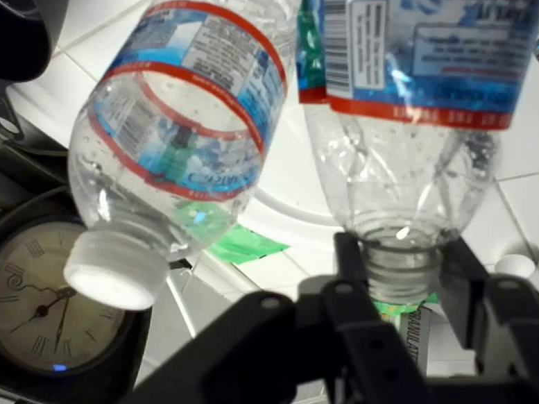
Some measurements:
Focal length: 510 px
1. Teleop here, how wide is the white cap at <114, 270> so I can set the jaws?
3 centimetres
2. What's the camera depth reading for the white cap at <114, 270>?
14 centimetres
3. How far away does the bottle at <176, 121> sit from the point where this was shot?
16 centimetres
